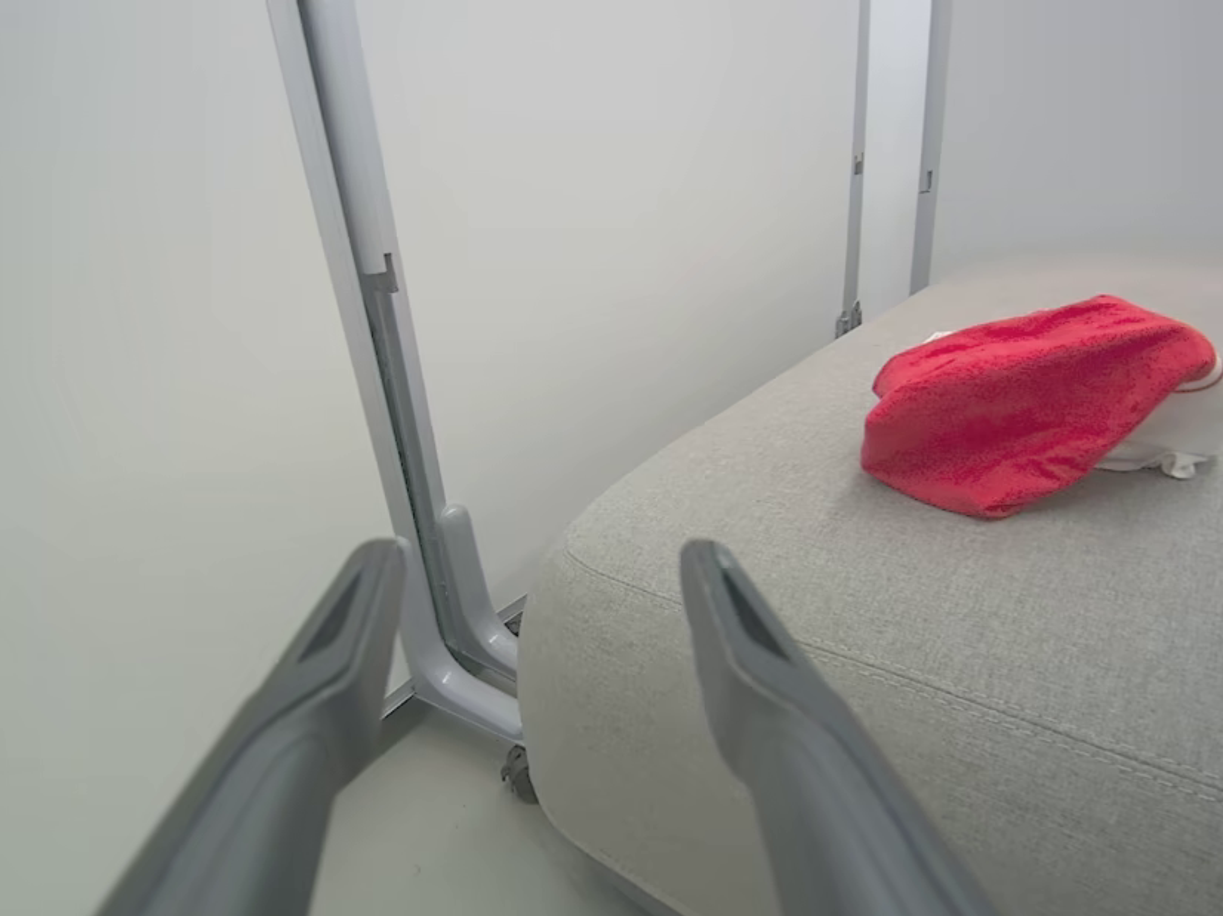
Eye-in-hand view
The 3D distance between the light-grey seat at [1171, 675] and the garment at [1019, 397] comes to 14.7 centimetres.
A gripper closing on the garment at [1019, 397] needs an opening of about 9.2 centimetres.
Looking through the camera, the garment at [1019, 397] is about 36.0 centimetres away.
